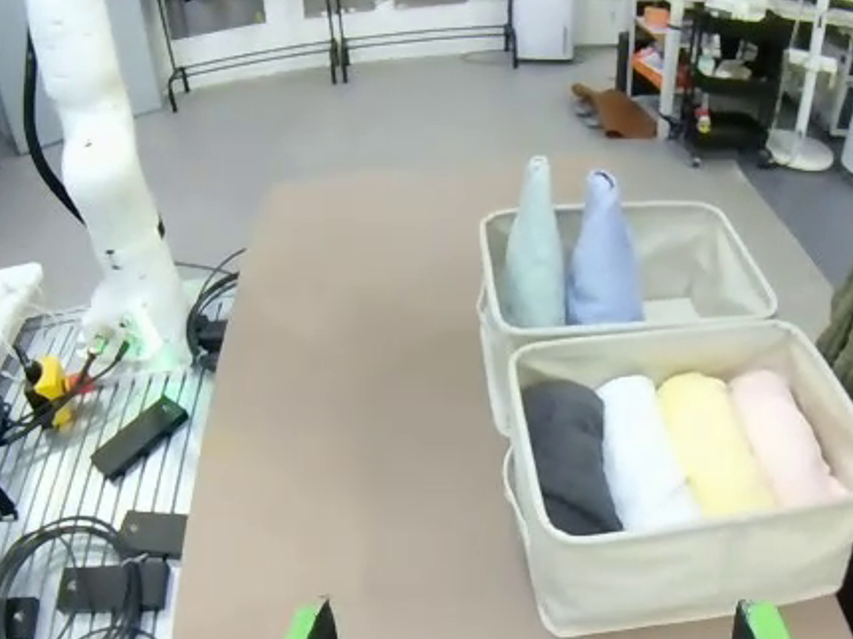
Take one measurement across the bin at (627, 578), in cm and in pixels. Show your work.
True size ≈ 25.9 cm
Edges: (677, 329), (714, 616)
Size in pixels = √((714 - 677)² + (616 - 329)²) = 289 px
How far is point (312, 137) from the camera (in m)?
3.267
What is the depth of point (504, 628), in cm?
59.2
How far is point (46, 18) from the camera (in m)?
0.629
